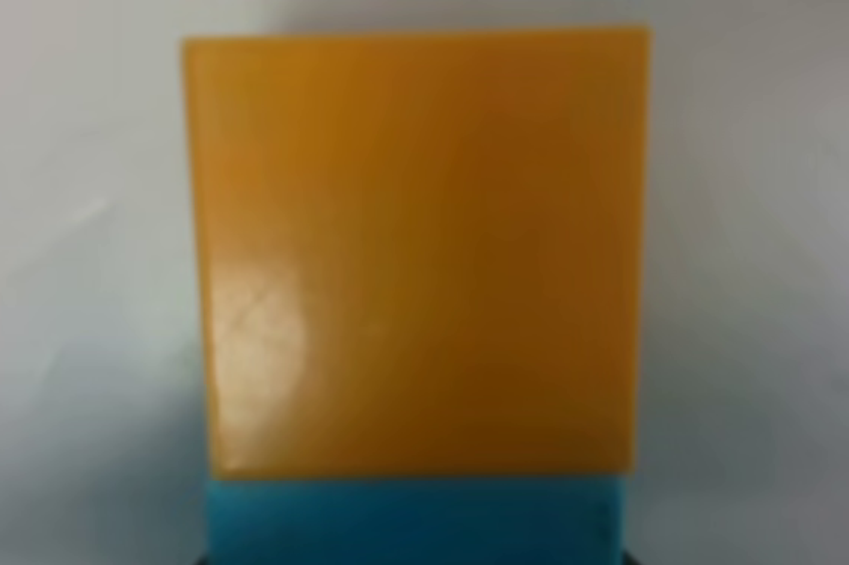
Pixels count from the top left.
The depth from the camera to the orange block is 3.4 inches.
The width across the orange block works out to 1.7 inches.
